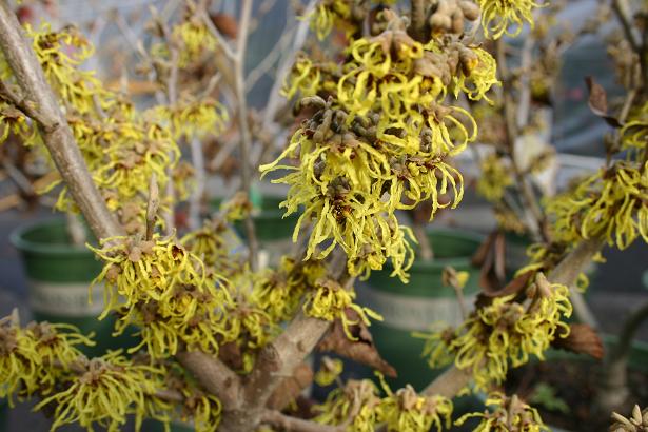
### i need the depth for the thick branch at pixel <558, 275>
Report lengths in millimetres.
556 millimetres.

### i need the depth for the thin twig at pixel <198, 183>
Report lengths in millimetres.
969 millimetres.

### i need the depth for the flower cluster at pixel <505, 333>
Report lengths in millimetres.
544 millimetres.

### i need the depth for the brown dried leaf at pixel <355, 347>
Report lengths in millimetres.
551 millimetres.

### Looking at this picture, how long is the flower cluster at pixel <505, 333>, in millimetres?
I'd put the flower cluster at pixel <505, 333> at 90 millimetres.

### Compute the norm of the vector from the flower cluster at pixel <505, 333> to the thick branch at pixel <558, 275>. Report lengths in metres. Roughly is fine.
Roughly 0.05 metres.

